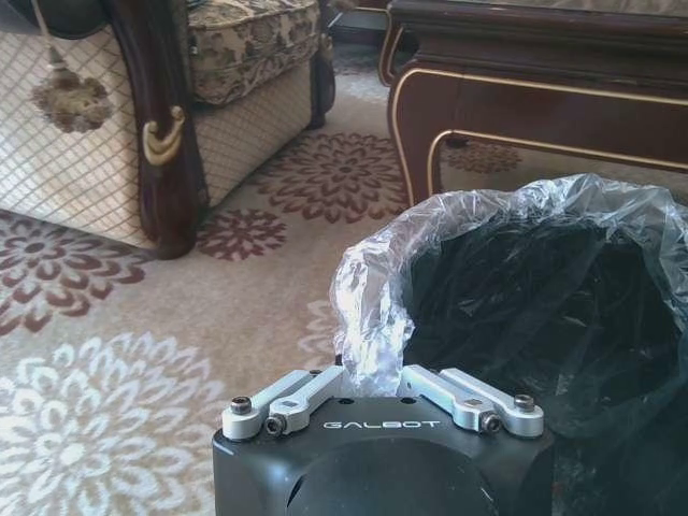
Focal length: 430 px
The extra depth of the spot at (231, 160) over the spot at (2, 333) is twenty-nine centimetres.
The spot at (128, 483) lies at roughly fifty-six centimetres from the camera.
The 3D distance between the spot at (128, 483) and the spot at (128, 229) comes to forty-six centimetres.
Measured point to point, the spot at (2, 333) and the spot at (231, 160) are fifty-eight centimetres apart.
A straight line from the spot at (188, 182) to the spot at (396, 127) would be forty-four centimetres long.
The camera sees the spot at (128, 229) at a depth of eighty-one centimetres.
